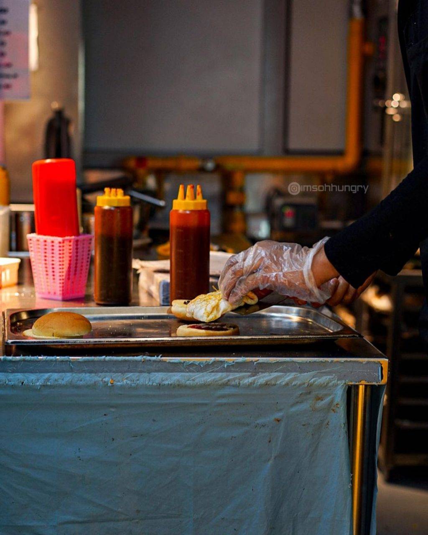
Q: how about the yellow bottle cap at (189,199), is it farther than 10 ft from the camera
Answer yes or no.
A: No
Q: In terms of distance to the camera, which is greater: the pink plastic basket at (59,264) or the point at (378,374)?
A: Seen from the camera, of the pink plastic basket at (59,264) and the point at (378,374) the further one is the pink plastic basket at (59,264).
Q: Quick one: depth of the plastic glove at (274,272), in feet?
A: The camera is separated from the plastic glove at (274,272) by 6.6 ft.
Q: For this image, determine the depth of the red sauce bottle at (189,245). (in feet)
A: The z-distance from the camera to the red sauce bottle at (189,245) is 7.0 ft.
